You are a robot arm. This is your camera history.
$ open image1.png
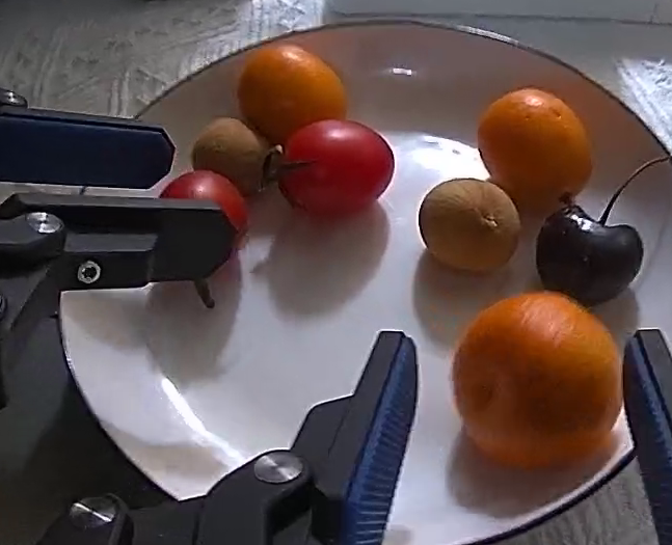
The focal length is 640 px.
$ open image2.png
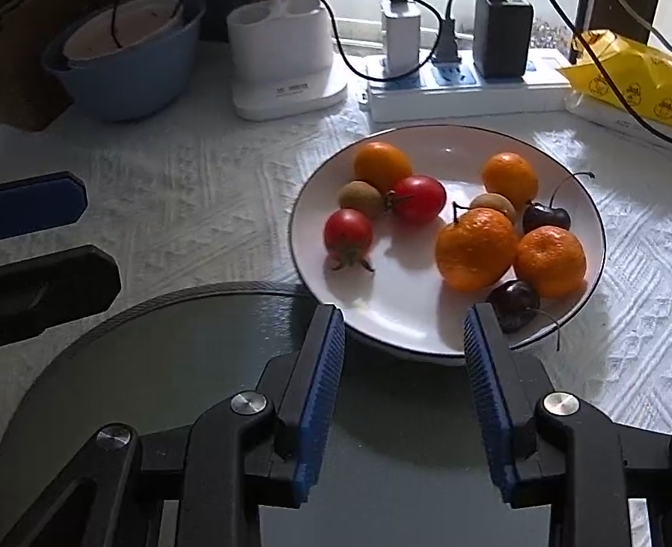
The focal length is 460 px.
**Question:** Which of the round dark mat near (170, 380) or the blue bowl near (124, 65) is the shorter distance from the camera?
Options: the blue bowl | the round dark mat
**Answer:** the round dark mat

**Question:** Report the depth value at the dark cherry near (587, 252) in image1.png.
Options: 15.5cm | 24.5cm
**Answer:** 15.5cm

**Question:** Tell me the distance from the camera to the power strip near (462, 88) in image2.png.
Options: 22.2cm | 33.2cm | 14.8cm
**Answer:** 33.2cm

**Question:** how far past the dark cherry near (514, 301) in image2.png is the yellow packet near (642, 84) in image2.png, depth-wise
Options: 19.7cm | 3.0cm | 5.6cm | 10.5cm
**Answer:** 5.6cm

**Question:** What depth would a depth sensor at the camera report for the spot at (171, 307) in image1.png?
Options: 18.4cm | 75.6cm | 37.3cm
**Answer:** 18.4cm

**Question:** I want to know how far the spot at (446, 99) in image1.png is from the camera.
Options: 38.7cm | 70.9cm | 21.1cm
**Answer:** 21.1cm

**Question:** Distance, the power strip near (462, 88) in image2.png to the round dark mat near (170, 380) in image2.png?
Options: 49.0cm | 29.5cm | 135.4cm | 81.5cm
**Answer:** 29.5cm

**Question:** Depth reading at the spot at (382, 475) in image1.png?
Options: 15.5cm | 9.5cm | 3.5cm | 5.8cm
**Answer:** 9.5cm

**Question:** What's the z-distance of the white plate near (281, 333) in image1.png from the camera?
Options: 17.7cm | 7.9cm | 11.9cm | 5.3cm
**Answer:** 17.7cm

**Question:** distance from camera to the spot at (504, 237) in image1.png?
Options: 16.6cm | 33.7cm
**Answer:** 16.6cm

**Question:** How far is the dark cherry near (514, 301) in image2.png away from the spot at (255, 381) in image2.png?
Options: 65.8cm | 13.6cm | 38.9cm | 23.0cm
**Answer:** 13.6cm

